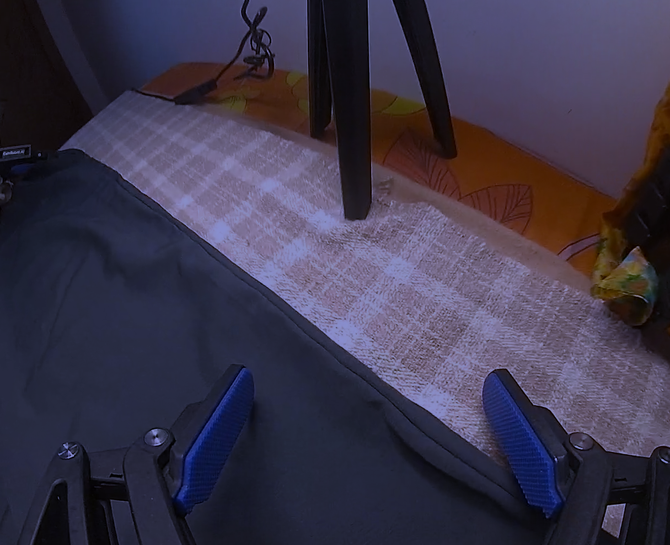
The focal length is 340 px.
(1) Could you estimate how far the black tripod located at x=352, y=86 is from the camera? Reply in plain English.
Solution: That's 0.125 m.
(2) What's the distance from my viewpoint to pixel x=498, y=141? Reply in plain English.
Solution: It's 0.186 m away.
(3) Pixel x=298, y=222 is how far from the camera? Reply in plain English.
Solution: Approximately 0.162 m.
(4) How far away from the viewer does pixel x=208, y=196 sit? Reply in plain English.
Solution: Maybe 0.186 m.
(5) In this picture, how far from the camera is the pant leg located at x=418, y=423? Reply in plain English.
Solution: It's about 0.103 m away.
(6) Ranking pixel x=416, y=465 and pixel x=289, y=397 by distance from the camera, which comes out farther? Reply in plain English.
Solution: Pixel x=289, y=397, it's more distant.
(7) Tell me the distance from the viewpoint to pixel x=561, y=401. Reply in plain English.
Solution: That's 0.097 m.
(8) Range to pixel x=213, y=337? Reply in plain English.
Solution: Estimated at 0.139 m.
